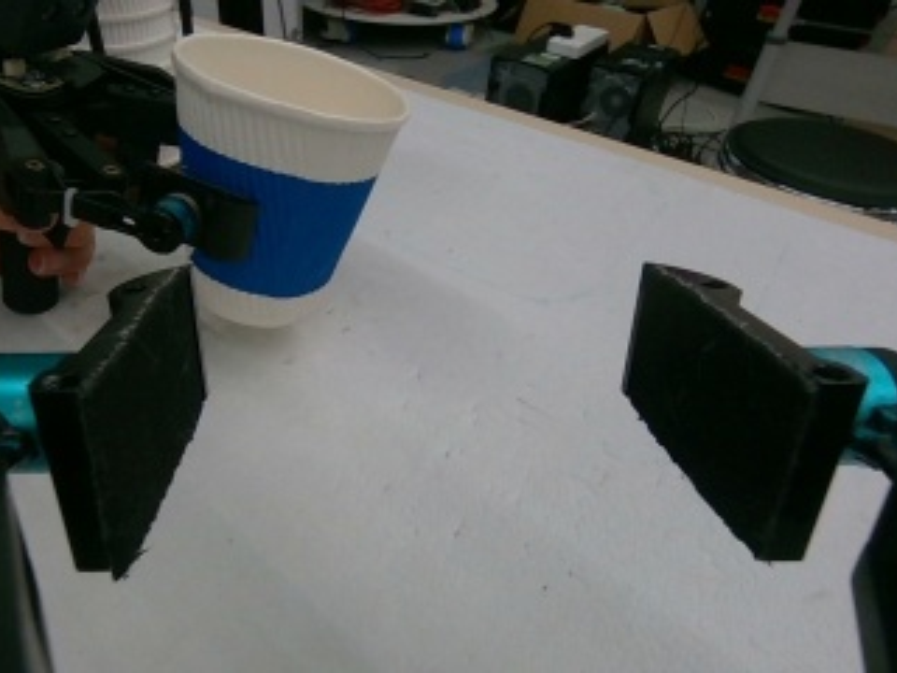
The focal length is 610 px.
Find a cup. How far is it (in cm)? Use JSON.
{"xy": [290, 119], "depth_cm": 18.8}
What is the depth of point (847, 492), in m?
0.221
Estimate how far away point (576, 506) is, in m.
0.213
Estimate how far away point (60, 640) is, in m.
0.173
